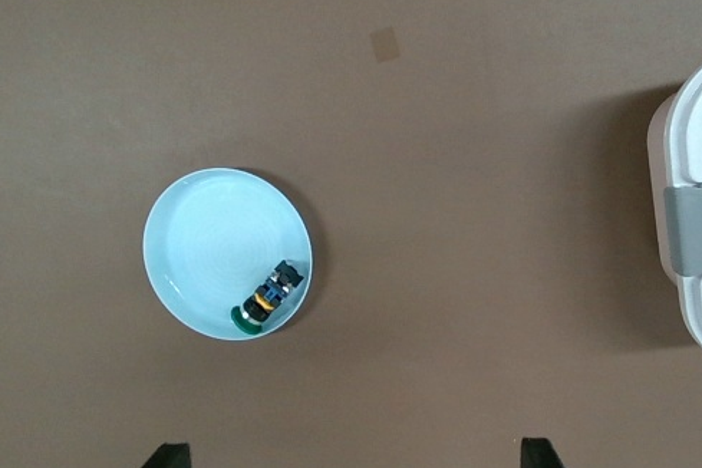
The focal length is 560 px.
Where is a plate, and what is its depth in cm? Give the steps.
Location: (220, 230)
Opposite edges: (228, 168), (228, 339)
Span in the image = 339 - 168 = 171 px
Real span ~ 18.3 cm
Distance from the camera = focal length * real span / span in the image = 560 * 18.3 / 171 = 59.9 cm
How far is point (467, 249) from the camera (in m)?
0.57
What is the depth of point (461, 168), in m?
0.55
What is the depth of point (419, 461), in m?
0.62
